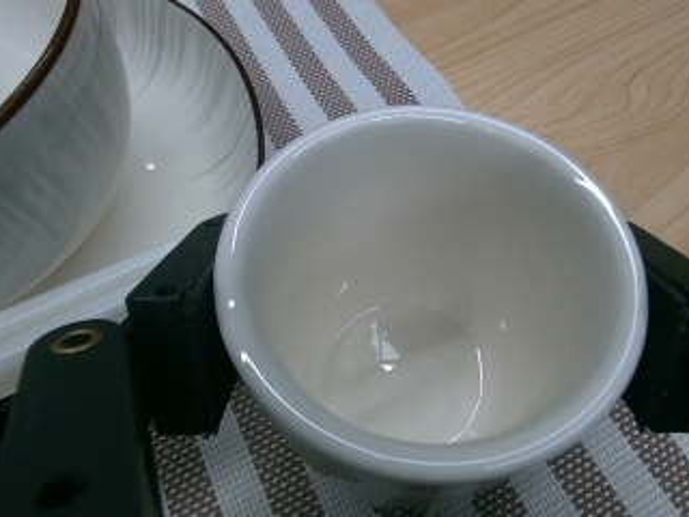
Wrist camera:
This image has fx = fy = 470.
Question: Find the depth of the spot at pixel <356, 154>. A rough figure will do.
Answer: 9 cm

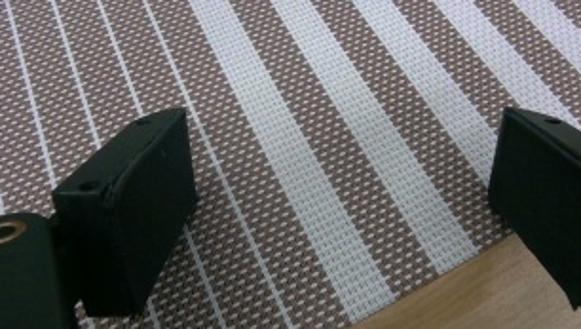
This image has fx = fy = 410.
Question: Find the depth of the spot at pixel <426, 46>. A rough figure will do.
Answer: 12 cm

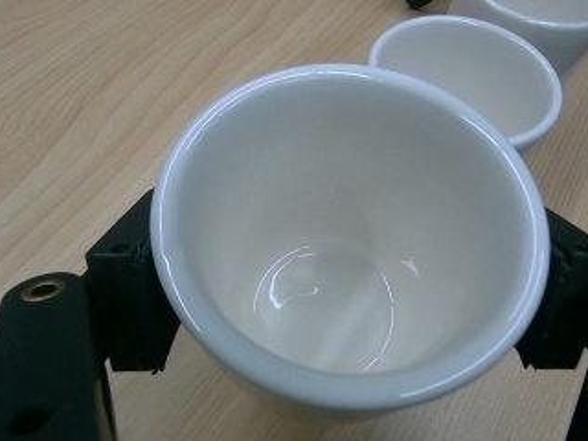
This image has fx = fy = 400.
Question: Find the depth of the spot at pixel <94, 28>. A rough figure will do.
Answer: 25 cm

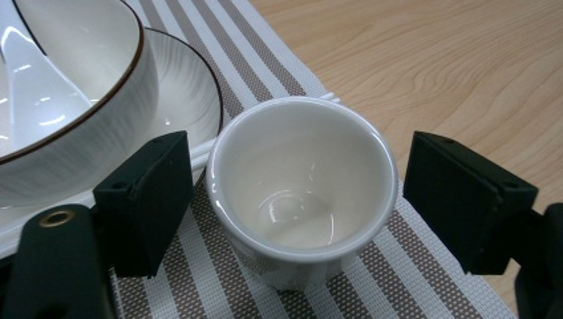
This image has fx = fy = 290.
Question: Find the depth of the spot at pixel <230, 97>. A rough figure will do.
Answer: 21 cm

